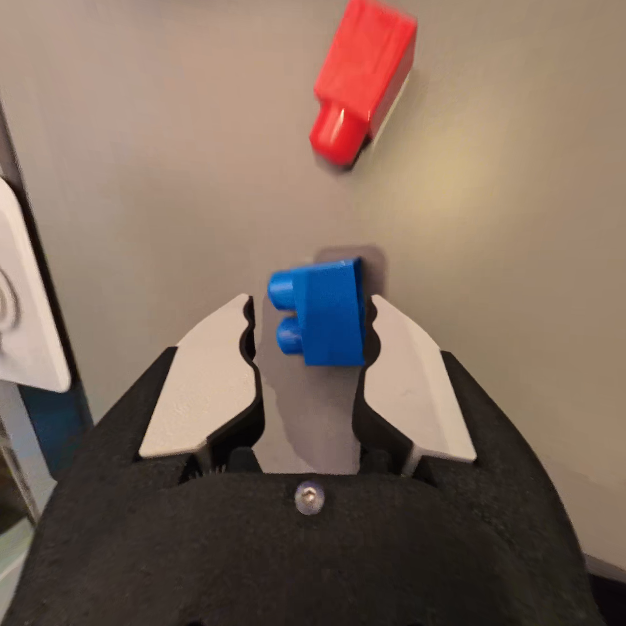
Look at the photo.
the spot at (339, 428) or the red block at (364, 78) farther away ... the spot at (339, 428)
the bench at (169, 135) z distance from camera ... 18.2cm
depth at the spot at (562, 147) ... 13.0cm
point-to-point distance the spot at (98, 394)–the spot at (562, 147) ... 42.7cm
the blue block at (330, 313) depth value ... 15.4cm
